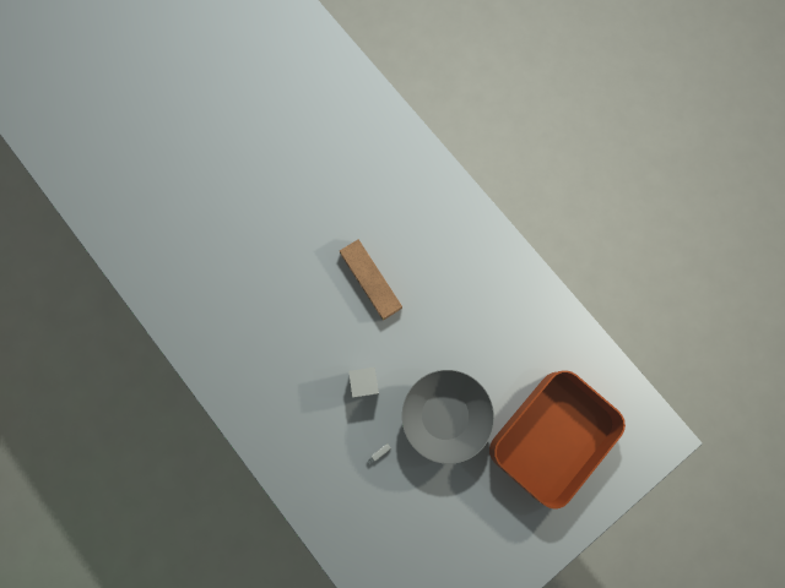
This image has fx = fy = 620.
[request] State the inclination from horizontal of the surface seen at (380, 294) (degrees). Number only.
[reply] 0
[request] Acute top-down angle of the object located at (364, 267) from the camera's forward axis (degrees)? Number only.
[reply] 37
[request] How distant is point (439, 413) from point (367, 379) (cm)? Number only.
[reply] 15.8
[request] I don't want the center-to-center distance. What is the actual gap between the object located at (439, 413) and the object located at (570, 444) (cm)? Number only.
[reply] 1.6
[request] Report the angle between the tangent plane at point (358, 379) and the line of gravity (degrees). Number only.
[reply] 90
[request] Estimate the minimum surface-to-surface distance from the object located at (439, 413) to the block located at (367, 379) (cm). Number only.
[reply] 5.0
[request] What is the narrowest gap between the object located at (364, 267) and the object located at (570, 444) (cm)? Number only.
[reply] 29.8
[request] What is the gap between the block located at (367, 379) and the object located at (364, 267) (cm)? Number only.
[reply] 9.6
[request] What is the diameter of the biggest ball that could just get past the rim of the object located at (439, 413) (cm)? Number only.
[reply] 16.7
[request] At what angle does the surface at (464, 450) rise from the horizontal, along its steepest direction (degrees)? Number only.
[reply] 53
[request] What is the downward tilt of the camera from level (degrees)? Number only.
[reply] 80
